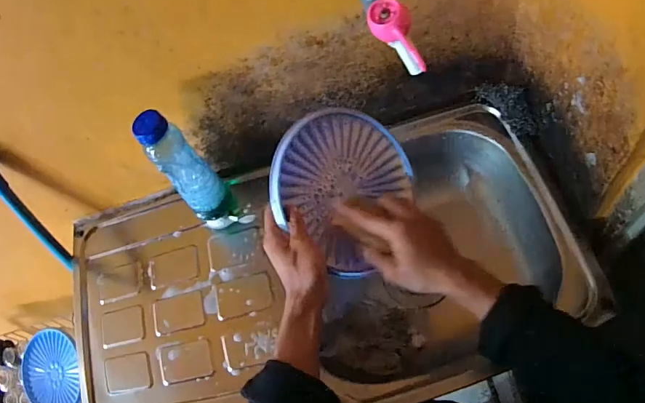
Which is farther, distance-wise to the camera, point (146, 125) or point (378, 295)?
point (378, 295)

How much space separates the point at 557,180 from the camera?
0.568 meters

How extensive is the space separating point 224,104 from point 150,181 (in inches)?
7.88

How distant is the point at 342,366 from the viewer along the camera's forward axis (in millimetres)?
590

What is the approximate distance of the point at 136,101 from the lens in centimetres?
51.2

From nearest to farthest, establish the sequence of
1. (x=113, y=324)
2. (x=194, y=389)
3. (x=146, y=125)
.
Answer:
1. (x=146, y=125)
2. (x=194, y=389)
3. (x=113, y=324)

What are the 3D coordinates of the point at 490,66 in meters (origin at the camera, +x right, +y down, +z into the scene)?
(0.255, -0.202, 0.625)

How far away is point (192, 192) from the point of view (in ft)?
1.917

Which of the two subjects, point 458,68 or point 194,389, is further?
point 458,68

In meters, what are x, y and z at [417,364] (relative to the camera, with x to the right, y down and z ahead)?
(0.132, 0.230, 0.593)

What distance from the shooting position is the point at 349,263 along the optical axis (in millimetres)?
527

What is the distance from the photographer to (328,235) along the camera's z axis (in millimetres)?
523

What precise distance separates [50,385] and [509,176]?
3.215 ft

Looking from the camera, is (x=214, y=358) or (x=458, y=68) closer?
(x=214, y=358)

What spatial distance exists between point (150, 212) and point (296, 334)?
395 millimetres

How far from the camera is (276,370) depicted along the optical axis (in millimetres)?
419

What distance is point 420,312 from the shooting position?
0.638 m

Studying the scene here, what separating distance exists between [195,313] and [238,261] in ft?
0.310

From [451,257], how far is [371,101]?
282 millimetres

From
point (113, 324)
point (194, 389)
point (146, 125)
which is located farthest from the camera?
point (113, 324)

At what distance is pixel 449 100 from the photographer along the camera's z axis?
661 mm

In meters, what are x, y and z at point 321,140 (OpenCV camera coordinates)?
(-0.001, -0.073, 0.535)

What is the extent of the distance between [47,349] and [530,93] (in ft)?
3.429
